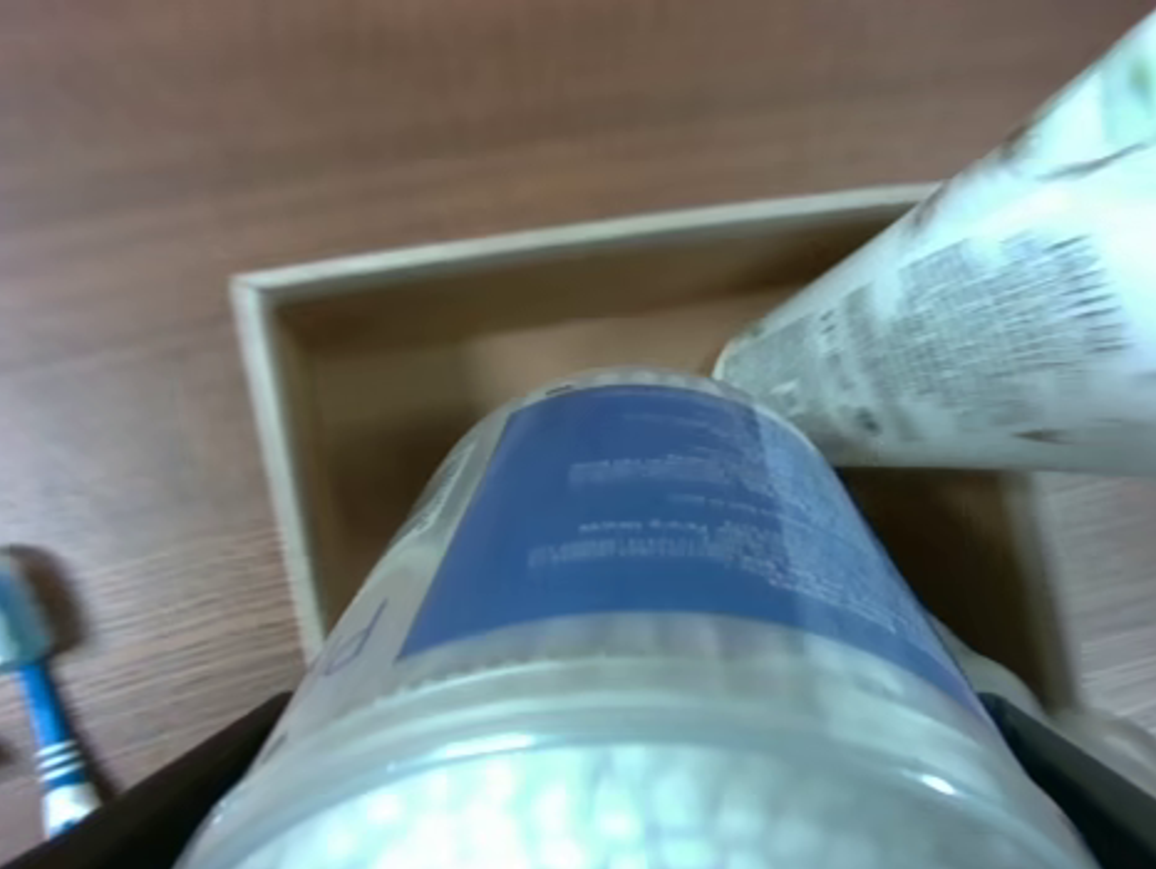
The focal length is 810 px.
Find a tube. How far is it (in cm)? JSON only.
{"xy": [1144, 309], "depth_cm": 12.0}
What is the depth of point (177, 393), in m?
0.261
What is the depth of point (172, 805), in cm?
6.6
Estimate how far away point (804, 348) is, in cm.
21.0
